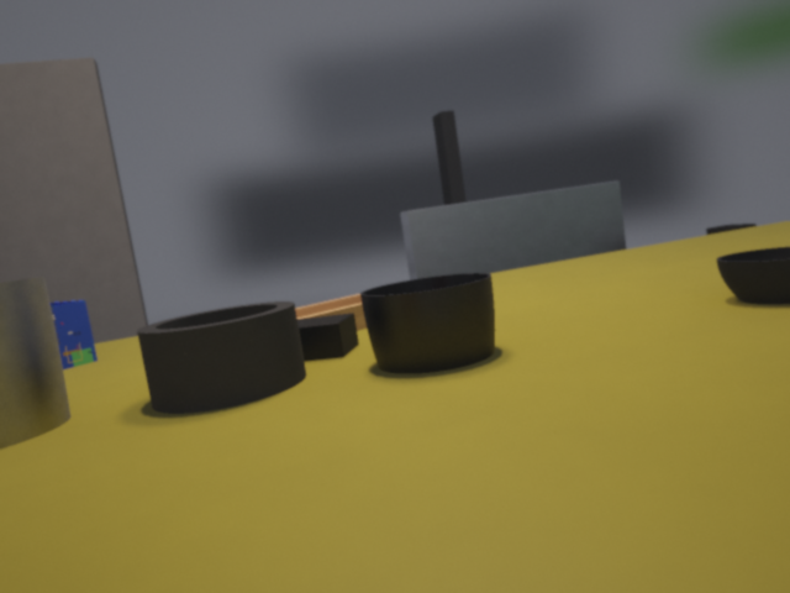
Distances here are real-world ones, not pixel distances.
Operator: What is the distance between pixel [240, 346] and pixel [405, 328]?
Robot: 96 mm.
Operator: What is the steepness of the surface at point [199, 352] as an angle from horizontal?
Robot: 90°.
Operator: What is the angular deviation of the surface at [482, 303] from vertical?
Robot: 2°.
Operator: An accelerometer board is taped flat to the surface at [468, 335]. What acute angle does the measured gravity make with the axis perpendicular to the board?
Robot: 84°.
